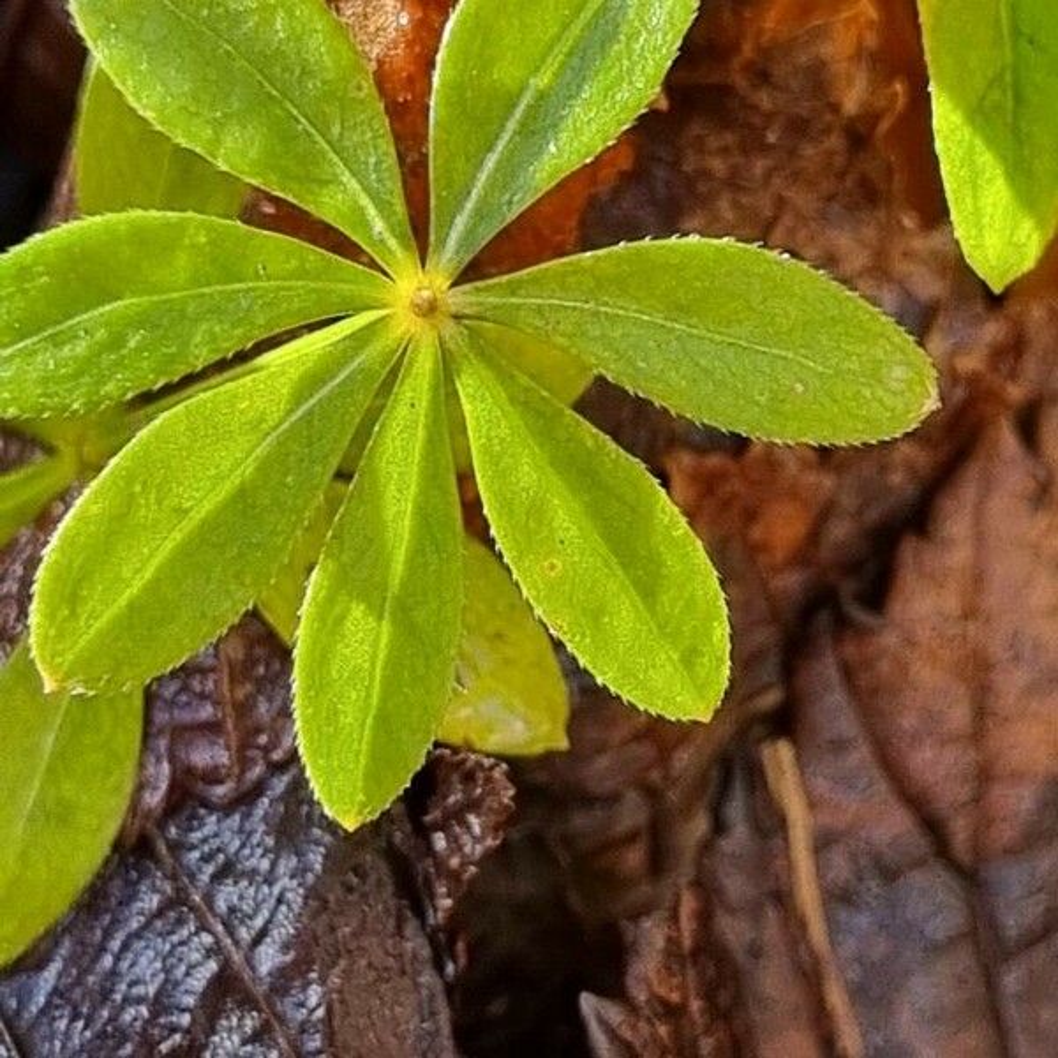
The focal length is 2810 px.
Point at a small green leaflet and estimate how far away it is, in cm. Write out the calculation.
Position in the image: (383, 607)
Edge pixels: (348, 826), (429, 339)
Apparent size = sqrt((429 - 348)^2 + (826 - 339)^2) = 494 px
Actual size: about 2.7 cm
Depth = focal length * actual size / apparent size = 2810 * 2.7 / 494 = 15.4 cm
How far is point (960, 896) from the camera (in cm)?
18.8
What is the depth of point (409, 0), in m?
0.178
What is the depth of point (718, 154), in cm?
19.2
